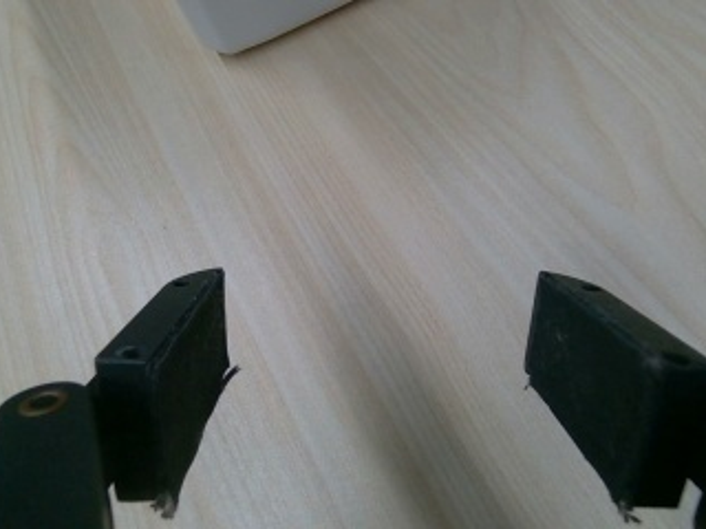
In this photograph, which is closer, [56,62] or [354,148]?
[354,148]

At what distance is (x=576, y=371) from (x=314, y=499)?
9.6 centimetres

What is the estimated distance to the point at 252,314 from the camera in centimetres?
16.8

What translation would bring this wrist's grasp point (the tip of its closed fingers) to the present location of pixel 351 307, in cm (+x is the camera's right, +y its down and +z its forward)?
(-0.4, 0.6, 5.2)

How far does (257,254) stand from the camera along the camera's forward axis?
0.570ft

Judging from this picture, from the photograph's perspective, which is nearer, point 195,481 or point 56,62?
point 195,481

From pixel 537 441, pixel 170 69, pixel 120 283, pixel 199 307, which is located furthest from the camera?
pixel 170 69

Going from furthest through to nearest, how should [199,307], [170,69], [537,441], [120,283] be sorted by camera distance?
[170,69] → [120,283] → [537,441] → [199,307]

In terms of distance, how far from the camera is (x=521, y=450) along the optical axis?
14.7 centimetres

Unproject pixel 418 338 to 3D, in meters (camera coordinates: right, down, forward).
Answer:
(0.021, 0.024, 0.159)

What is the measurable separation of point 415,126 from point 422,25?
0.047 m

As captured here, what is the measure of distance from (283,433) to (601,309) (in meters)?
0.108

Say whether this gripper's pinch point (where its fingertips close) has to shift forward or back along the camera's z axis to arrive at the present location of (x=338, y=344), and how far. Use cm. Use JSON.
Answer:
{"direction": "forward", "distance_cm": 4.9}

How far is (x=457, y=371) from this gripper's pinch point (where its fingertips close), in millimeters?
58

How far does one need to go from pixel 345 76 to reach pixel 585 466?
161mm

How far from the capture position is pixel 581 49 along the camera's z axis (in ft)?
0.609

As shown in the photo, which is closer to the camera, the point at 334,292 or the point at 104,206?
the point at 334,292

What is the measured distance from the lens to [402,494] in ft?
0.479

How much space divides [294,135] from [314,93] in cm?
2.0

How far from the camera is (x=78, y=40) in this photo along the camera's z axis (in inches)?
8.40

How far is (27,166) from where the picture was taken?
19.7 cm

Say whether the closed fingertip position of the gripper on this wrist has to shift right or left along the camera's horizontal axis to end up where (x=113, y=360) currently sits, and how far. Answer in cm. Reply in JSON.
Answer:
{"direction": "left", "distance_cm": 3.7}

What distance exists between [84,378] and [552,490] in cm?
15.9

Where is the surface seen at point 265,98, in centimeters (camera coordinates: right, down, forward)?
(-3.6, -6.8, 19.3)

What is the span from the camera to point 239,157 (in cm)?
18.6

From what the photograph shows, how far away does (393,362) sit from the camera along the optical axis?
0.517 feet

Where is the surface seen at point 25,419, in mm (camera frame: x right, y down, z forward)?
(-43, 20, 60)
